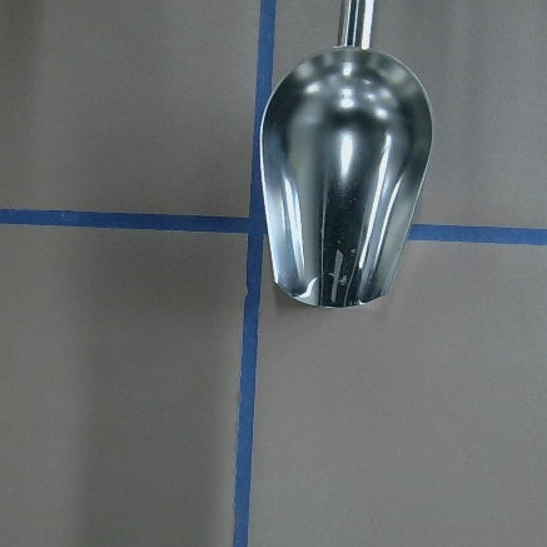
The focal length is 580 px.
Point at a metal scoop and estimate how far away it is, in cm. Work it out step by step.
Pixel: (347, 119)
Edge pixels: (260, 153), (428, 153)
Size in the image = 428 − 260 = 168 px
Real size ≈ 9.5 cm
Depth = focal length × real size / size in the image = 580 × 9.5 / 168 = 32.8 cm
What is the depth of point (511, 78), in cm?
35.9
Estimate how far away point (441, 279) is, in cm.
36.1
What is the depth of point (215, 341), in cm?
37.0
